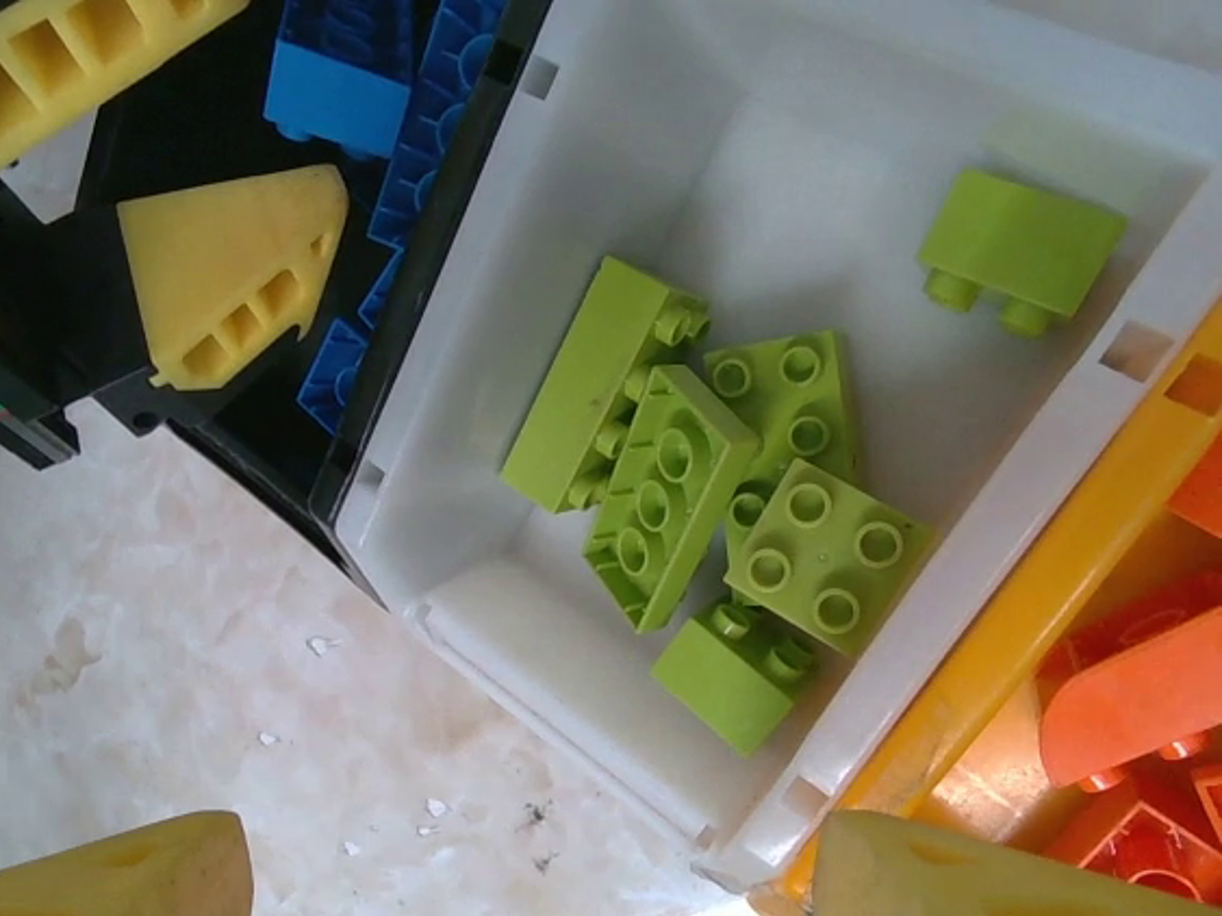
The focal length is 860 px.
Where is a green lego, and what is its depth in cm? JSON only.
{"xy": [637, 324], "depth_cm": 20.2}
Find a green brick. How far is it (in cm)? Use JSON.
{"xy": [689, 446], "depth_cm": 19.8}
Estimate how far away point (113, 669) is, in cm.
38.3
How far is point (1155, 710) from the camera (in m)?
0.16
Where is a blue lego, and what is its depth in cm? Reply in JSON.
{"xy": [341, 64], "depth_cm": 19.4}
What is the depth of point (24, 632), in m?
0.41
